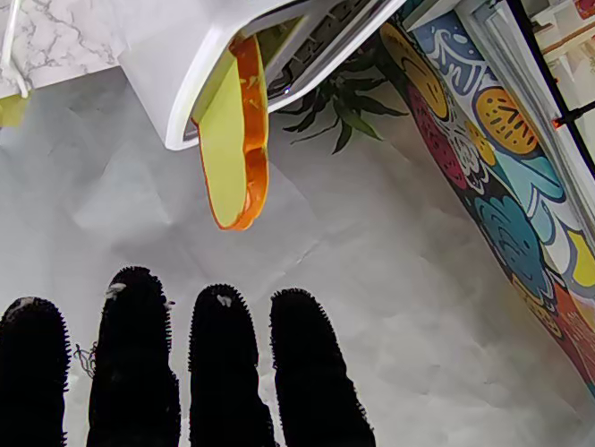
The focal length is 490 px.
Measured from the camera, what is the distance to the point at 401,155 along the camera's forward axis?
1105 mm

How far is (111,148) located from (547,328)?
99.6 cm

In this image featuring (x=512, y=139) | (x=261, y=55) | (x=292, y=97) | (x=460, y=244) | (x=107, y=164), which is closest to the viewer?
(x=261, y=55)

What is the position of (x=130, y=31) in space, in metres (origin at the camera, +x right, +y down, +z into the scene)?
(-0.095, -0.108, 0.268)

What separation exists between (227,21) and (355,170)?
862 millimetres

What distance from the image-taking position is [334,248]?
0.940 m

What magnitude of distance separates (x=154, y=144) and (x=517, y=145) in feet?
2.859

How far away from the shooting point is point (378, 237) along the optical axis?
98.5 centimetres

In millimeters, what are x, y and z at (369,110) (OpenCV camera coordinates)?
(153, -249, 1111)

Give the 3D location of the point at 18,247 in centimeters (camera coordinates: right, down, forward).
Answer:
(-43.9, 3.8, 72.3)

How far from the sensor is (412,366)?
913 millimetres

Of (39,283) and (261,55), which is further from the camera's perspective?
(39,283)

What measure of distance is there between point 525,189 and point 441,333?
0.469m

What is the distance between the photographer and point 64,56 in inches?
19.10

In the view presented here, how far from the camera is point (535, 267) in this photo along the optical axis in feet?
3.874

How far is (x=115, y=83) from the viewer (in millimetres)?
898

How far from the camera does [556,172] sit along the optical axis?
1267mm

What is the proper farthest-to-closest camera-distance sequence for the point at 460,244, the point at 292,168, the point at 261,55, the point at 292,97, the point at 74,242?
the point at 460,244 → the point at 292,168 → the point at 74,242 → the point at 292,97 → the point at 261,55

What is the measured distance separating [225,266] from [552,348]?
72.6cm

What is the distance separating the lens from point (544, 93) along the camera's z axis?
1312 mm

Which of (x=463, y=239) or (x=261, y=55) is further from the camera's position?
(x=463, y=239)

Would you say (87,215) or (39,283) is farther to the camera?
(87,215)

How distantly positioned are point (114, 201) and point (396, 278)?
55.1cm
